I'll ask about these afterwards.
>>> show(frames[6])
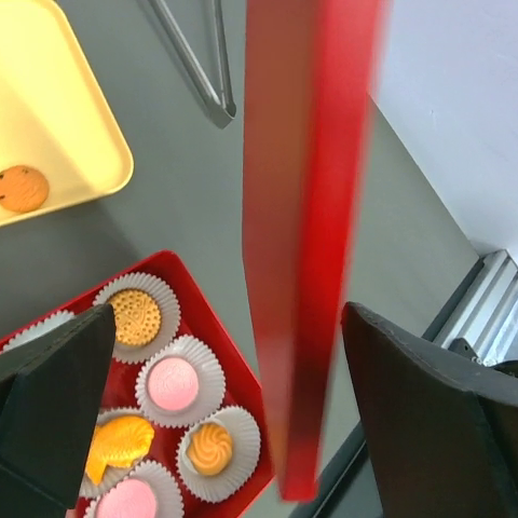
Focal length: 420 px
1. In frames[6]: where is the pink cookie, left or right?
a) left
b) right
a) left
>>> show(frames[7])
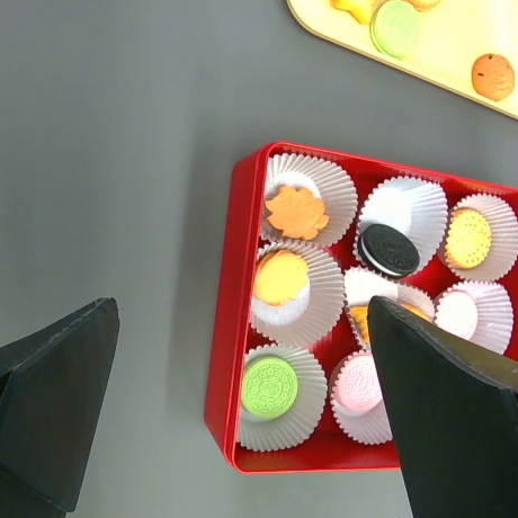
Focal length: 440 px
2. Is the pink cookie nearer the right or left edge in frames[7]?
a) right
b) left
a) right
